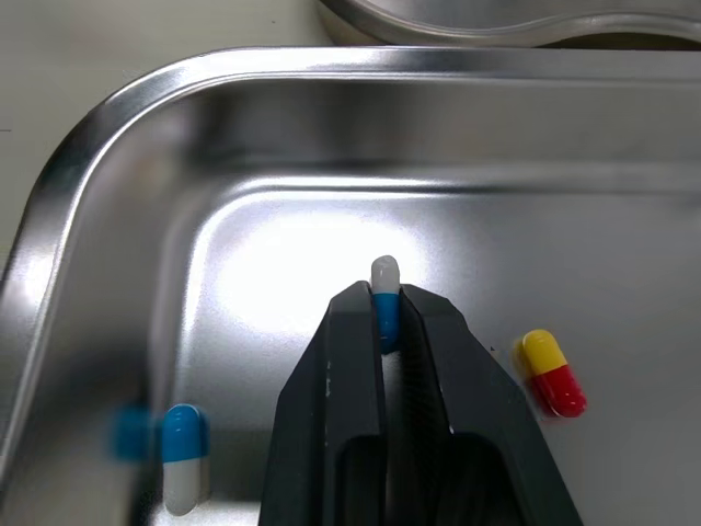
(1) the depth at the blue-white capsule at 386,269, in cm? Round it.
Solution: 11cm
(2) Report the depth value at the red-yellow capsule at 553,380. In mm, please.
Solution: 101mm
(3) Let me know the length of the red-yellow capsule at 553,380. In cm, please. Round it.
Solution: 2cm
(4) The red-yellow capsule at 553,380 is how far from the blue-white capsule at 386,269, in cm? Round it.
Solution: 5cm
